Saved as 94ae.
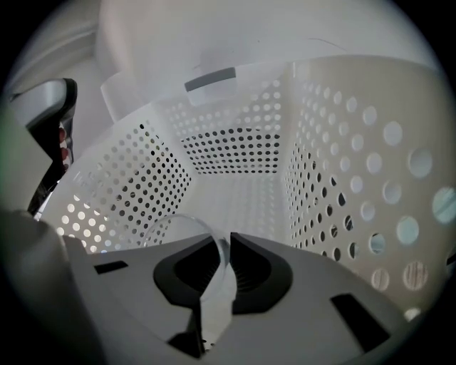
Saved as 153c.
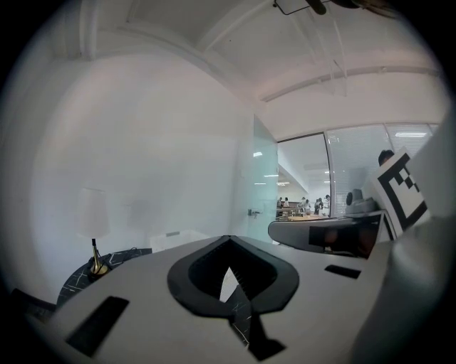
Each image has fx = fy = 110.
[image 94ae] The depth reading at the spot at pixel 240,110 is 149 mm.
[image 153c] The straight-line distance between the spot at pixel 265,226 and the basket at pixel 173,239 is 1410 mm.
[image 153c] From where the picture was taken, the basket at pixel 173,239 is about 475 mm away.
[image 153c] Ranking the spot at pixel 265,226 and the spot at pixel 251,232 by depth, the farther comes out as the spot at pixel 265,226.
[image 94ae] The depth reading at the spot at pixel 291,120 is 133 mm.
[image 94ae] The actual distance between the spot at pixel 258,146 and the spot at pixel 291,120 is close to 73 mm.
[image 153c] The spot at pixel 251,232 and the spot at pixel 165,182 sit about 1102 mm from each other.
